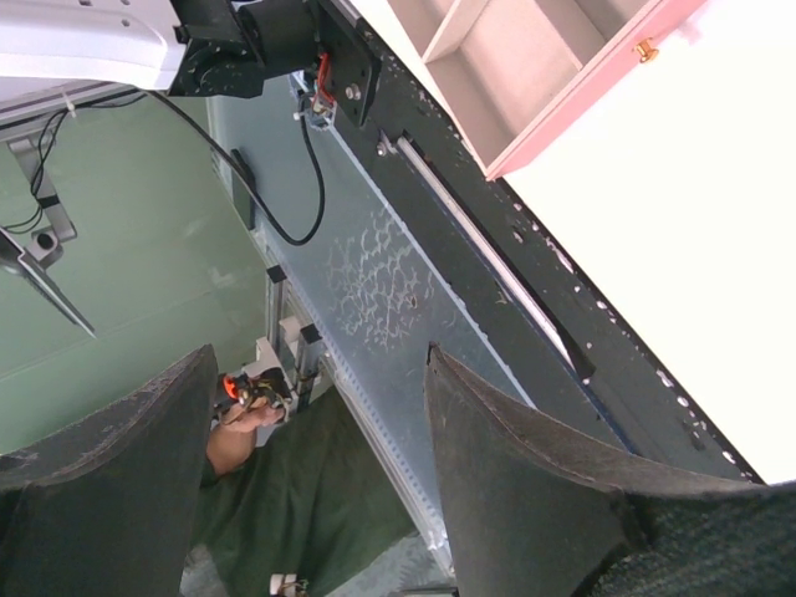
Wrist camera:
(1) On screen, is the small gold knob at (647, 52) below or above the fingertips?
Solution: above
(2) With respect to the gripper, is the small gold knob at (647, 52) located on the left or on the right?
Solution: right
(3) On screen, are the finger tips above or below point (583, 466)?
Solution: above
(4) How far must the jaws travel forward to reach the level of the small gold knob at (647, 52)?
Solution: 5in
